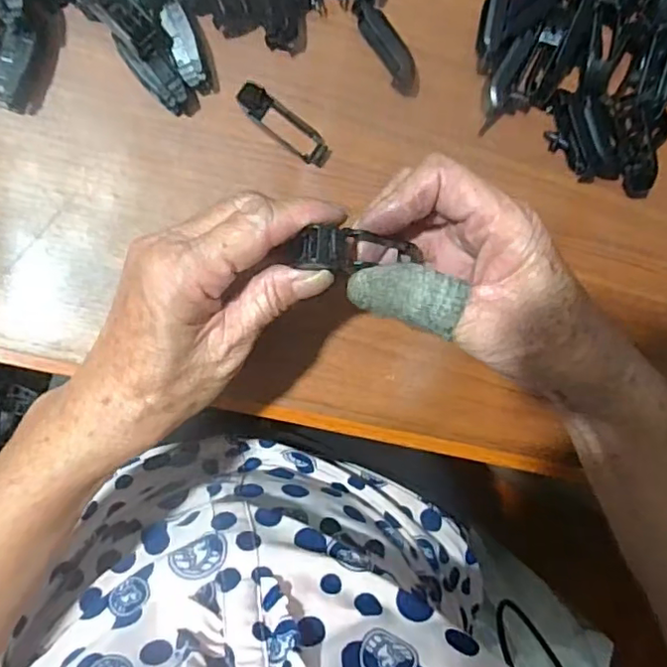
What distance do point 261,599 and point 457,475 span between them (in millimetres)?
615

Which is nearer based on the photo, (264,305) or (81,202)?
(264,305)

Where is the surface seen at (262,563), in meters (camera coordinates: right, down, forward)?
(-0.038, 0.124, 0.319)

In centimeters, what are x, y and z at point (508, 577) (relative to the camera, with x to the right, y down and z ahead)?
(24.6, 34.3, 82.9)

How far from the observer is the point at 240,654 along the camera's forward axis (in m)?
0.278

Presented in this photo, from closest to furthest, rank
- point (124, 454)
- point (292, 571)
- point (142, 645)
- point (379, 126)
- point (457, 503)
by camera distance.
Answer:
point (124, 454)
point (142, 645)
point (292, 571)
point (379, 126)
point (457, 503)

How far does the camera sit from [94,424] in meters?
0.237

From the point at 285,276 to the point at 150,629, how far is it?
0.189m

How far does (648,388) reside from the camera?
254 mm

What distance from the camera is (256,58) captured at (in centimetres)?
33.7

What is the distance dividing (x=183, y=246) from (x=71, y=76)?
16.7 cm

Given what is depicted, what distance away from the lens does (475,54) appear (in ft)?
1.180

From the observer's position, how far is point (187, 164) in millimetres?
334

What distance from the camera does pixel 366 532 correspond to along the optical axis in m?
0.391

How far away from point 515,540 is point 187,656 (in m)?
0.680

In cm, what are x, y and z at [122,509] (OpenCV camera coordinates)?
(-14.6, 12.2, 40.8)

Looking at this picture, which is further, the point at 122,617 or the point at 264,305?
the point at 122,617

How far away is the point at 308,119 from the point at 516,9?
13.8 cm

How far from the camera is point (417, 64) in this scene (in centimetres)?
35.4

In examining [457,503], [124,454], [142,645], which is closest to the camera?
[124,454]

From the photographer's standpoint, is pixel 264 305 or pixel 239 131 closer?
pixel 264 305

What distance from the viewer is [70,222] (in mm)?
325

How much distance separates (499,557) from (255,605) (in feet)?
2.076
